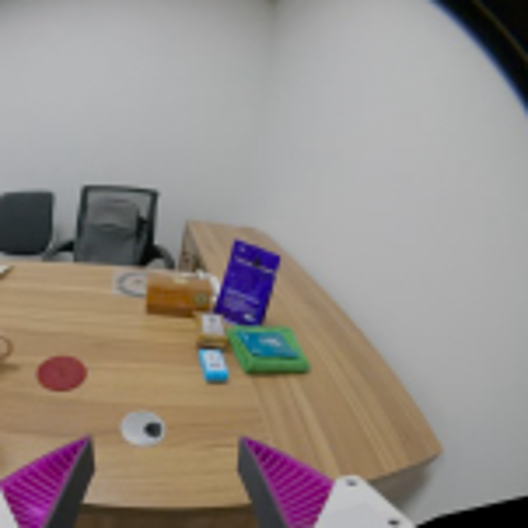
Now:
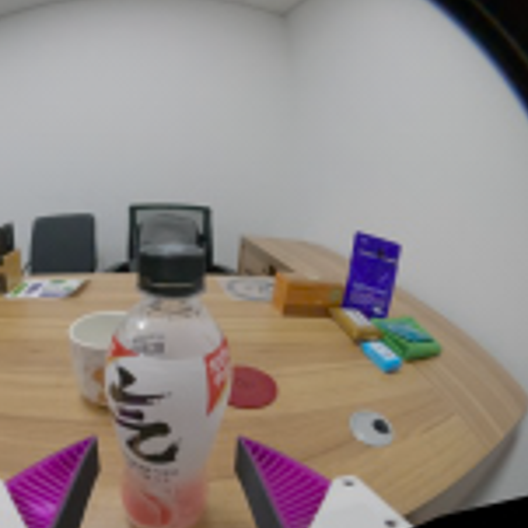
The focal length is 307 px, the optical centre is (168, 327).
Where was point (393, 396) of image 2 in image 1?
[194, 406]
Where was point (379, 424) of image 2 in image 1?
[152, 427]
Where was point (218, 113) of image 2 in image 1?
[184, 98]
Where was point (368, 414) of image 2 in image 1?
[149, 416]
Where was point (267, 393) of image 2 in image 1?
[73, 380]
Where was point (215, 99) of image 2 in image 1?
[183, 84]
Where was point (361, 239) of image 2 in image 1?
[239, 247]
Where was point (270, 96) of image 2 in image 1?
[243, 82]
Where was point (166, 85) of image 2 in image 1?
[135, 69]
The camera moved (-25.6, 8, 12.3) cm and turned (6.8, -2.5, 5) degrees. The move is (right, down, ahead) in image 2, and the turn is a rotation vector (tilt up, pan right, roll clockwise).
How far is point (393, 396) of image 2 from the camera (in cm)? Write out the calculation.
Match in image 1: (194, 406)
Lens distortion: too large to triangulate
Depth by eye ≈ 35.3 cm
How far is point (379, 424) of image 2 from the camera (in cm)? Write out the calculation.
Match in image 1: (152, 427)
Lens distortion: too large to triangulate
Depth by eye ≈ 30.4 cm
